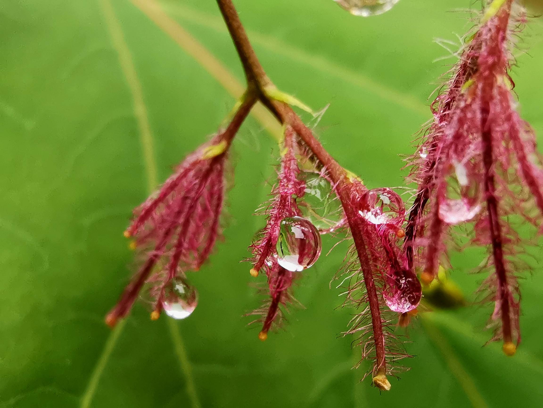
The camera depth at the point at 250,59 is 3 centimeters.
The tiny dew droplet at 319,201 sits 3 centimeters from the camera.
The camera sees the dew drop on leaf tip at 297,244 at a depth of 3 centimeters.
